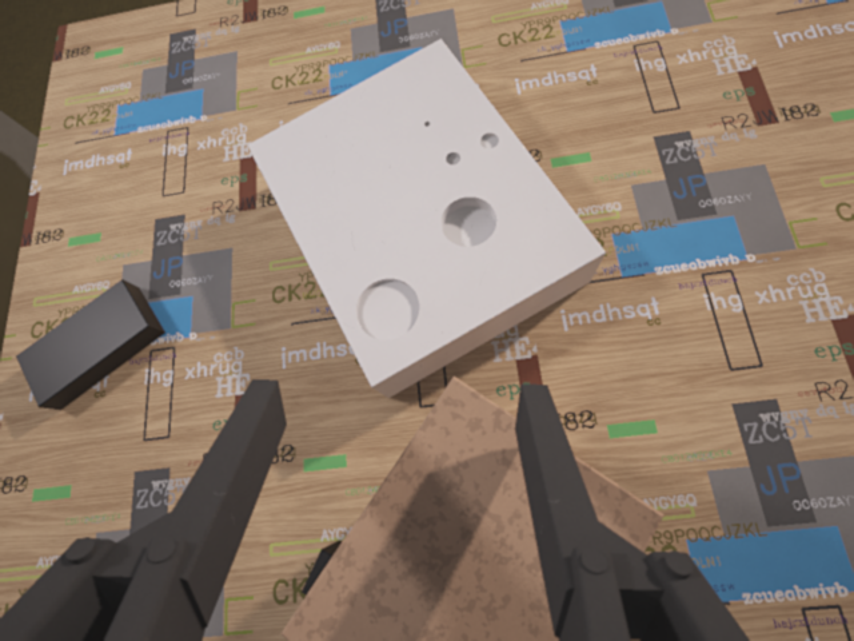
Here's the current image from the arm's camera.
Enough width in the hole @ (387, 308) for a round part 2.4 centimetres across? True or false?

True.

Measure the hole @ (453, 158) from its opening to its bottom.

0.5 centimetres.

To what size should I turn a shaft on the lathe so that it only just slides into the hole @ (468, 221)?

3.6 centimetres.

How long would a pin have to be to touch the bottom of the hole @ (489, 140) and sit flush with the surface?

0.4 centimetres.

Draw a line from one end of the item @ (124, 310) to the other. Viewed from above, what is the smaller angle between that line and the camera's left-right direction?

38 deg.

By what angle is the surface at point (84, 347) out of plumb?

90 deg.

